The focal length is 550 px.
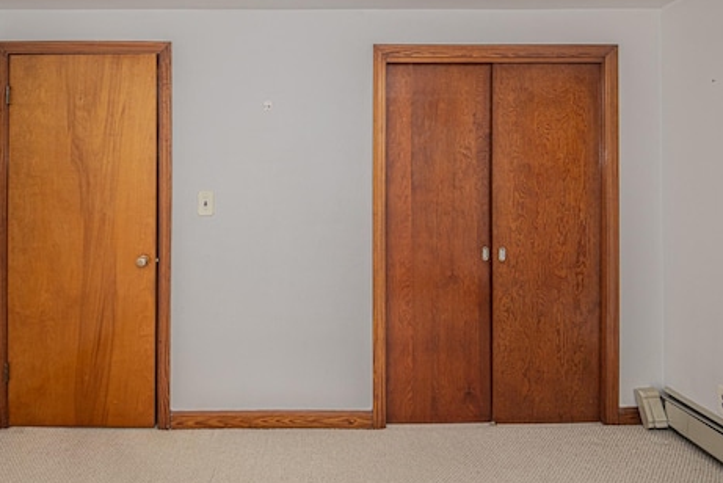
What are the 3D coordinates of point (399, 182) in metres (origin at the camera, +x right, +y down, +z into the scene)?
(0.21, -0.32, 2.97)

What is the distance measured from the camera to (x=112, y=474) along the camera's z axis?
8.44 feet

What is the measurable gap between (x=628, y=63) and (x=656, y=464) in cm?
204

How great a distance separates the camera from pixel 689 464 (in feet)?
8.46

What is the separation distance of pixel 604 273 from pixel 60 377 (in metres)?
2.98

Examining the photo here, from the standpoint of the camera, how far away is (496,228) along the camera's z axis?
117 inches

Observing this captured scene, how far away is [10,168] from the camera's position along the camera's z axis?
2.94m

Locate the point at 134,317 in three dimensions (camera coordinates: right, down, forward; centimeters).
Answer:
(-121, 40, 298)

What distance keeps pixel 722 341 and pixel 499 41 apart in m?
1.85

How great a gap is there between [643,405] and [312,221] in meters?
2.03

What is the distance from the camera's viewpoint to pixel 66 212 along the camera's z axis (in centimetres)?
294

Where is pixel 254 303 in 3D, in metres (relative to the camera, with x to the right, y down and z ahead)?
(-0.58, 0.33, 3.02)

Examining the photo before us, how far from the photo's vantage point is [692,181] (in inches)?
107

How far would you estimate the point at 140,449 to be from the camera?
2.81m

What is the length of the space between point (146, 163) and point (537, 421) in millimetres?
2535

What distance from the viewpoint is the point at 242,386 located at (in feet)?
10.00

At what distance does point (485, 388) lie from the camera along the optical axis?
3.05 m

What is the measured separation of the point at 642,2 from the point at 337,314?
2324 mm
